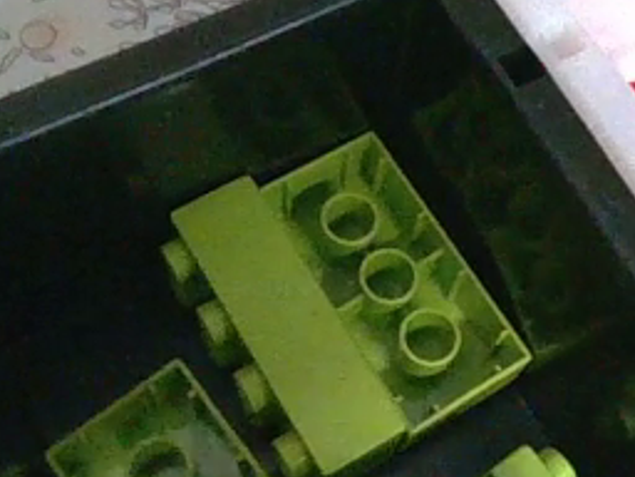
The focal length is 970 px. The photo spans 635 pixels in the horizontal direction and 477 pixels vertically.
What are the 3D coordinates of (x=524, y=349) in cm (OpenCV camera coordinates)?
(4.4, 2.3, 20.1)

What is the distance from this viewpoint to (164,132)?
0.580ft

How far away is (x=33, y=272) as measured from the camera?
19.0 cm

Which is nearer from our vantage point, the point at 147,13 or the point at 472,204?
the point at 472,204

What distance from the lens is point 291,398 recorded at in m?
0.19

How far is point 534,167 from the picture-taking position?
0.559 ft

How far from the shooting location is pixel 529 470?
0.18 metres

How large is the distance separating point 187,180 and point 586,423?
9.5 centimetres

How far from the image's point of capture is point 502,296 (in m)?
0.21

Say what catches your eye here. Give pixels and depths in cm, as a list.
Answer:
- black bin [117, 85]: 16.4 cm

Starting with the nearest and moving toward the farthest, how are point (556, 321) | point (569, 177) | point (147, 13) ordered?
point (569, 177), point (556, 321), point (147, 13)

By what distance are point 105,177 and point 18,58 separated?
0.316ft

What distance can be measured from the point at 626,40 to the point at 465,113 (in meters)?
0.09

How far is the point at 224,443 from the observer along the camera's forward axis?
0.20 meters

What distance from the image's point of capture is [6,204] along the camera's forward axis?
0.17m

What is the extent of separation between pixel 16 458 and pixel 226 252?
0.06 meters

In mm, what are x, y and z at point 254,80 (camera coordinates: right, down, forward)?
(-11, -29, 178)
